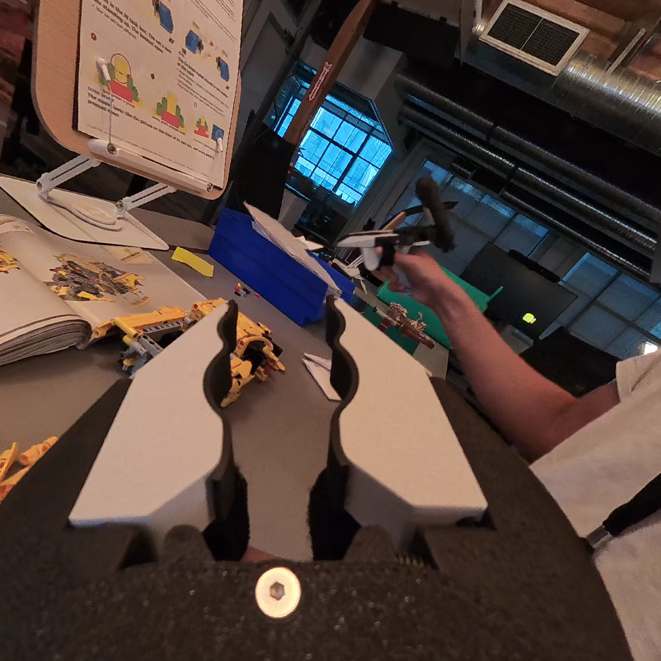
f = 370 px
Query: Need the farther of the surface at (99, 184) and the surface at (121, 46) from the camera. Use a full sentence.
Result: Checking the surface at (99, 184) against the surface at (121, 46), the farther from the camera turns out to be the surface at (99, 184).
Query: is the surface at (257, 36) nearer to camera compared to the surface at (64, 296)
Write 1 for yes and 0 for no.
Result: 0
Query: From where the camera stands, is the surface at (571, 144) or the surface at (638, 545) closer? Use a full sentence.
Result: For the surface at (571, 144) versus the surface at (638, 545), closer to the camera is the surface at (638, 545).
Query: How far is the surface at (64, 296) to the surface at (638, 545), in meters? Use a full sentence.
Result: A straight line from the surface at (64, 296) to the surface at (638, 545) would be 0.51 metres long.
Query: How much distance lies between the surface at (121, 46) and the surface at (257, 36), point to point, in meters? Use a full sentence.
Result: Between the surface at (121, 46) and the surface at (257, 36), the distance is 5.58 metres.
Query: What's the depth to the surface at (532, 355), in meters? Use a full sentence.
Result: By my estimate, the surface at (532, 355) is 1.54 metres from the camera.
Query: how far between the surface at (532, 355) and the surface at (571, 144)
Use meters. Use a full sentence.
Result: The distance separating the surface at (532, 355) and the surface at (571, 144) is roughly 4.63 metres.
